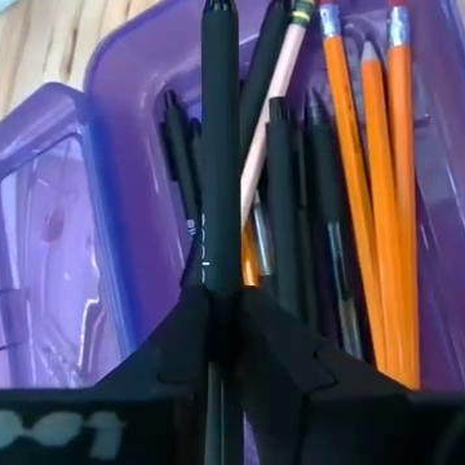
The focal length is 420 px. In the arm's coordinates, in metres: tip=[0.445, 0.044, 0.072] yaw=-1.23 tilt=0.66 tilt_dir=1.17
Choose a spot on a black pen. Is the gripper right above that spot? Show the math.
Black pen: pixel (220, 142)
Going straight down, the gripper lands at: (292, 295)
Offset right in the image ≈ 0.007 m, ignoring height (the point only appears left of the landing spot because of the viewpoint)
Offset up in the image ≈ 0.039 m
Image right, in the arm's axes = (cos(yaw), sin(yaw)) = (cos(-1.23), sin(-1.23)) = (0.334, -0.942)
Image up, in the arm's axes = (-sin(yaw), cos(yaw)) = (0.942, 0.334)
Move = offset right × image right + offset up × image up = 0.007 × (0.334, -0.942) + 0.039 × (0.942, 0.334) = (0.039, 0.006) m
Goal = tip + move = (0.445, 0.044) + (0.039, 0.006) = (0.484, 0.050) m
Distance to move = √(0.039² + 0.006²) = 0.039 m
Lined up (within 0.02 m)? 0.039 ≥ 0.02, so no
